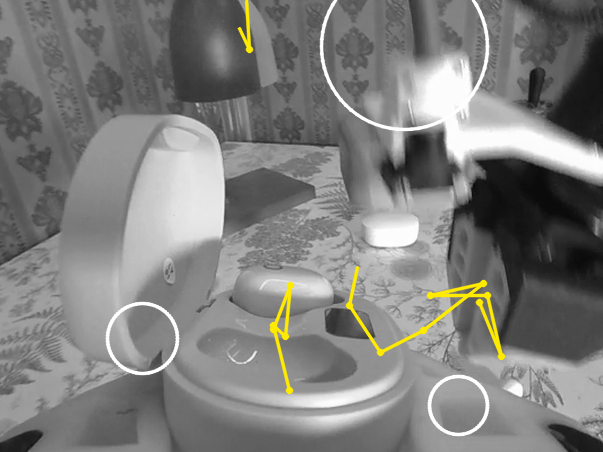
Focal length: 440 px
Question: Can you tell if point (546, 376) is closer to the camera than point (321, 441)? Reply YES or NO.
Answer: NO.

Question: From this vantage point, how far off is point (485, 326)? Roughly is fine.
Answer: 0.19 metres.

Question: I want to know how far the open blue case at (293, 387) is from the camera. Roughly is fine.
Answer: 0.05 metres.

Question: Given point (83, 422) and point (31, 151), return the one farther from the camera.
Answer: Point (31, 151).

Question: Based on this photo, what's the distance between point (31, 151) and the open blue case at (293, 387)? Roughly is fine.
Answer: 0.60 metres.

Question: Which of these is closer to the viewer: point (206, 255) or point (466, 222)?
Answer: Point (206, 255).

